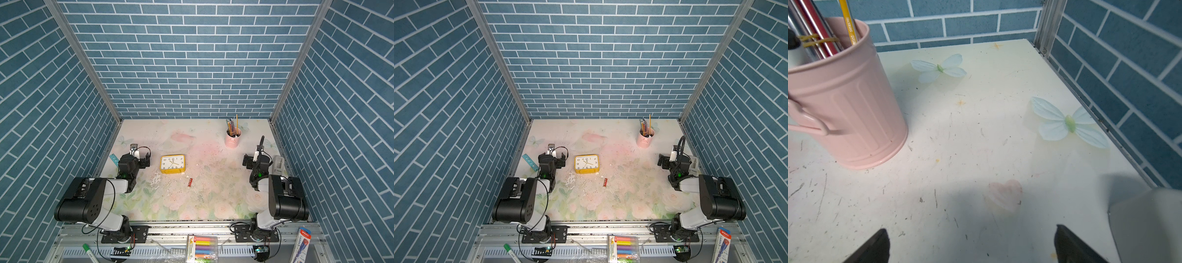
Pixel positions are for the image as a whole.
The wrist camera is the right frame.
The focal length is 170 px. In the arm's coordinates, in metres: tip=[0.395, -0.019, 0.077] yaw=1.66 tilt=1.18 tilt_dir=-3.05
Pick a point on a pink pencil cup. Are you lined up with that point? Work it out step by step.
Pink pencil cup: pixel (831, 101)
Going straight down, the gripper lands at: (969, 254)
Offset right in the picture ≈ -0.109 m
Offset up in the picture ≈ 0.082 m
Picture right, in the arm's axes = (cos(yaw), sin(yaw)) = (cos(1.66), sin(1.66)) = (-0.089, 0.996)
Picture up, in the arm's axes = (-sin(yaw), cos(yaw)) = (-0.996, -0.089)
Move = offset right * picture right + offset up * picture up = -0.109 * (-0.089, 0.996) + 0.082 * (-0.996, -0.089) = (-0.072, -0.116) m
New position = tip + move = (0.395, -0.019) + (-0.072, -0.116) = (0.323, -0.135) m
Distance to move = sqrt((-0.072)^2 + (-0.116)^2) = 0.137 m
Lined up (within 0.02 m)? 0.137 >= 0.02, so no
